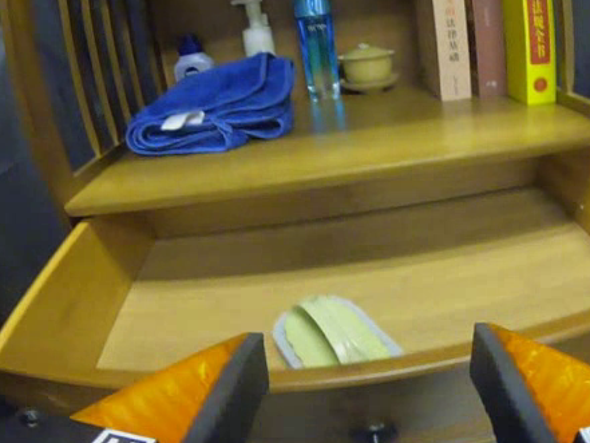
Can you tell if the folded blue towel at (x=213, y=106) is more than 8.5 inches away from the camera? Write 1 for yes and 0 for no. 1
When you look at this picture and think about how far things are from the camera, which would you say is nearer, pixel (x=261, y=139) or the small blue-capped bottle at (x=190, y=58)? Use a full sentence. Of pixel (x=261, y=139) and the small blue-capped bottle at (x=190, y=58), nearest the camera position is pixel (x=261, y=139).
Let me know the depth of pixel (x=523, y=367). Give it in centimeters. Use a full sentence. The range from the camera to pixel (x=523, y=367) is 10.8 centimeters.
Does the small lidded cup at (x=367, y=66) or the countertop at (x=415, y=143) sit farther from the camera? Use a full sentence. Seen from the camera, of the small lidded cup at (x=367, y=66) and the countertop at (x=415, y=143) the further one is the small lidded cup.
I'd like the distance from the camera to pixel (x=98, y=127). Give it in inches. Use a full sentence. The z-distance from the camera to pixel (x=98, y=127) is 19.7 inches.
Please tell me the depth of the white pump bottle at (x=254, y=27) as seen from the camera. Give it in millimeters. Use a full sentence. The distance between the lens and the white pump bottle at (x=254, y=27) is 617 millimeters.
